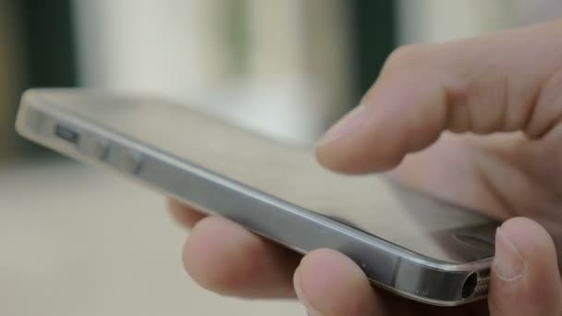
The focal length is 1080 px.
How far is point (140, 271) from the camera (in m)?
0.342
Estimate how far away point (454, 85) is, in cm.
24.4
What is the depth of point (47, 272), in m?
0.347
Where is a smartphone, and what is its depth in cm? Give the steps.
Location: (271, 188)
Opposite edges: (23, 96), (489, 270)
Span in pixels = √((489 - 23)² + (270 - 96)²) = 497 px
Physical span ≈ 11.3 cm
Distance = focal length × physical span / span in pixels = 1080 × 11.3 / 497 = 24.6 cm
